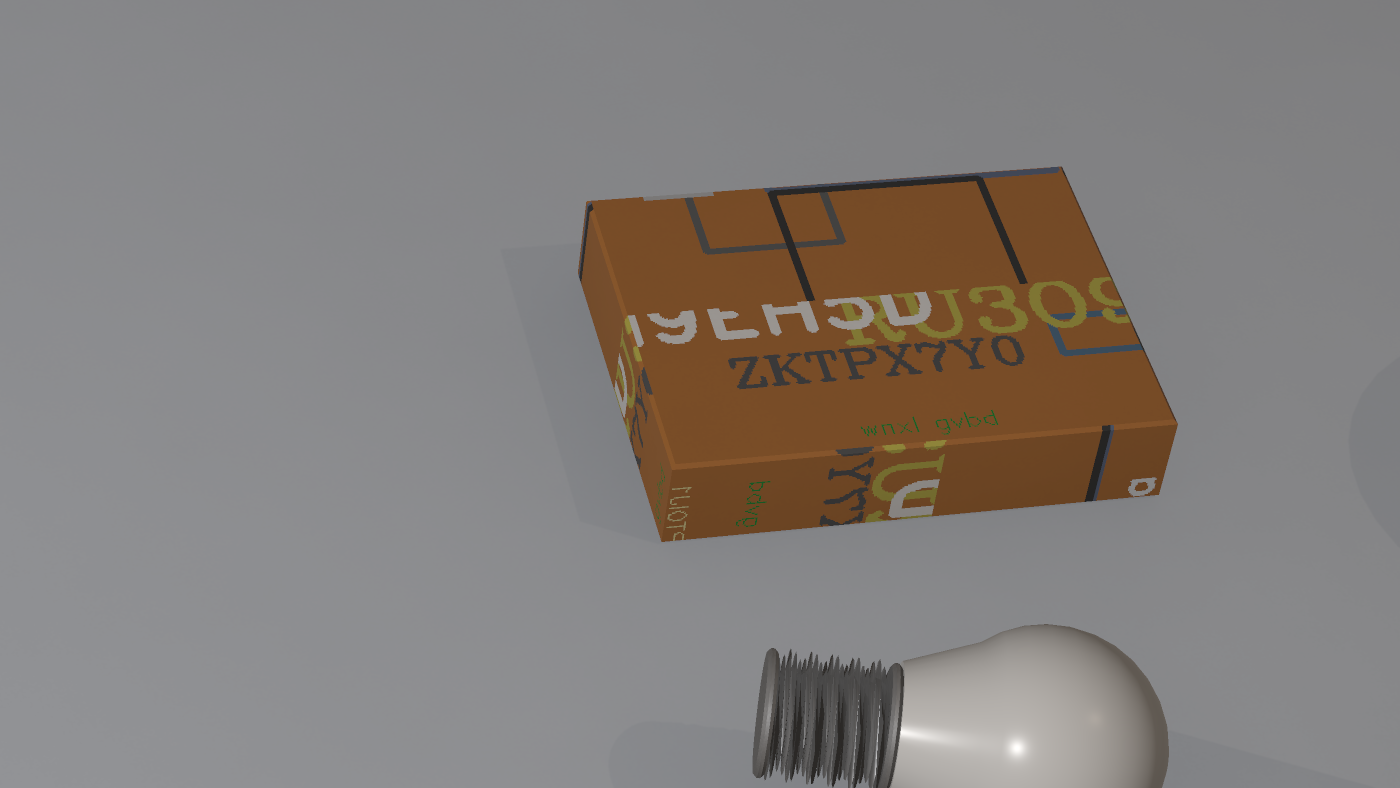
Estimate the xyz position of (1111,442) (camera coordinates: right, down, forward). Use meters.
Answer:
(0.086, 0.010, 0.822)

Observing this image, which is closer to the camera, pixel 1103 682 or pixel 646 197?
pixel 1103 682

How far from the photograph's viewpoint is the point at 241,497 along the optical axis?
0.809 meters

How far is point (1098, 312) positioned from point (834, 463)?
76mm

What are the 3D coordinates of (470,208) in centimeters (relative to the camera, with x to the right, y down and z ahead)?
(-5.2, -4.2, 88.1)

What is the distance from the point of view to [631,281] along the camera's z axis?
0.836 metres

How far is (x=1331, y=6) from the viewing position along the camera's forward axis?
0.971m

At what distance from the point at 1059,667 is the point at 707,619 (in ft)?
0.300

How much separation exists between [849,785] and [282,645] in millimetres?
119

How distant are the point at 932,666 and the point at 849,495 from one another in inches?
3.08

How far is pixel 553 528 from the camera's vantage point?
81.2 centimetres

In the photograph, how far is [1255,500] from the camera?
841mm

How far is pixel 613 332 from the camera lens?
33.02 inches

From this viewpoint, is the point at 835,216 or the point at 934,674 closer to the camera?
the point at 934,674

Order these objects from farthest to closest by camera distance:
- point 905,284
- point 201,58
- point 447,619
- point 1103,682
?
1. point 201,58
2. point 905,284
3. point 447,619
4. point 1103,682

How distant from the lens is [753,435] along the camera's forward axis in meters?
0.806

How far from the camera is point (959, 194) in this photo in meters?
0.868
